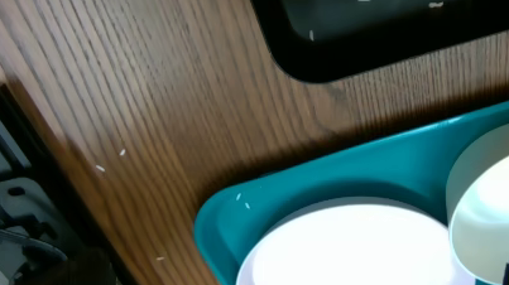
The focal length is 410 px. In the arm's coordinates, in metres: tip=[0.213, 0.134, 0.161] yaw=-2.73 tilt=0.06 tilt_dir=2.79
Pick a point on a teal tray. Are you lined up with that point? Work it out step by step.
Teal tray: at (397, 168)
Going straight down, the gripper lands at: (297, 61)
Error right in the picture ≈ 0.070 m
Error up in the picture ≈ -0.088 m
Picture right, in the arm's axes = (cos(yaw), sin(yaw)) = (cos(-2.73), sin(-2.73)) = (-0.916, -0.400)
Picture up, in the arm's axes = (-sin(yaw), cos(yaw)) = (0.400, -0.916)
Move = error right × picture right + error up × picture up = 0.070 × (-0.916, -0.400) + (-0.088) × (0.400, -0.916) = (-0.099, 0.053) m
Goal = tip + move = (0.213, 0.134) + (-0.099, 0.053) = (0.114, 0.187) m
Distance to move = √((-0.099)² + 0.053²) = 0.112 m
Lined up (within 0.02 m)? 0.112 ≥ 0.02, so no
